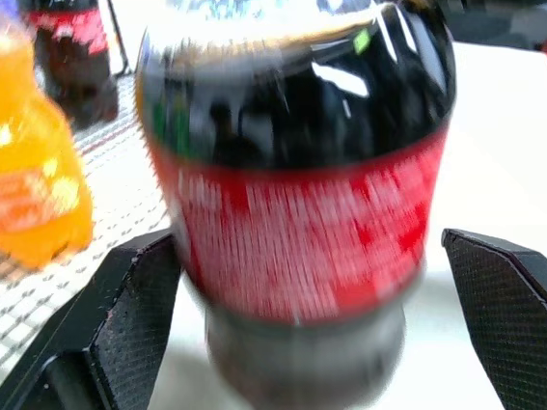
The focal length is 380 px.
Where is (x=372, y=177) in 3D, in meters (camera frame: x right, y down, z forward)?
(0.015, -0.004, 0.057)

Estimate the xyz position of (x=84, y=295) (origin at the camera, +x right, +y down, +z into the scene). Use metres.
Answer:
(-0.032, 0.015, 0.065)

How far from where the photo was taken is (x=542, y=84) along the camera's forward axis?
481 mm

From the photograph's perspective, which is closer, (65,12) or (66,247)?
(66,247)

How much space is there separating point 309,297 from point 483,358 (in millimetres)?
47

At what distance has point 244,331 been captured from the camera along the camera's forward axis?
0.074 metres

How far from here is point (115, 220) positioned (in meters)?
0.261

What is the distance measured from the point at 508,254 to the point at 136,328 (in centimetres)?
7.2

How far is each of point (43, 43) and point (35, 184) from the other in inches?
6.56

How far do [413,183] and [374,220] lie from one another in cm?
1.0

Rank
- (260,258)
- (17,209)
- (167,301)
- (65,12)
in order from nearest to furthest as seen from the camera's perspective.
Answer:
(260,258) < (167,301) < (17,209) < (65,12)

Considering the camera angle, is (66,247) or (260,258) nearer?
(260,258)

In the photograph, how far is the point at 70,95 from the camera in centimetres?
32.5

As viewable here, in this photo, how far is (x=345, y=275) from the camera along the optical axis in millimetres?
63

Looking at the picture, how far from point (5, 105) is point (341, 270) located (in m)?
0.187

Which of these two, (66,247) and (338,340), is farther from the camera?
(66,247)

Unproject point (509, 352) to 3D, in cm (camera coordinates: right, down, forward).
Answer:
(4.5, 2.8, 7.1)

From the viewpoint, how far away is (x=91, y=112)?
0.340 metres

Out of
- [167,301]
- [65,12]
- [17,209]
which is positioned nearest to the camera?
[167,301]

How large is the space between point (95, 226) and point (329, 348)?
8.82 inches

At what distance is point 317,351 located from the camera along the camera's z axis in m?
0.075

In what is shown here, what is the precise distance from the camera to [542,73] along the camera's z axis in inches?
20.31

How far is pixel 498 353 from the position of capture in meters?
0.075
